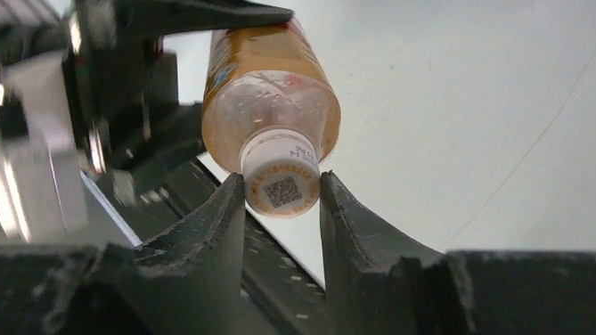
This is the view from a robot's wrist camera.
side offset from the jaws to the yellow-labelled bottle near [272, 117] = 0.5 cm to the left
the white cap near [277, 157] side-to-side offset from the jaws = 0.2 cm to the left
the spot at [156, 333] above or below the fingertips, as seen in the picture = below
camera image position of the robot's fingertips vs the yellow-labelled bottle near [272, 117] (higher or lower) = lower
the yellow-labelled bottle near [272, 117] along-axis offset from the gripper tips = 2.9 cm
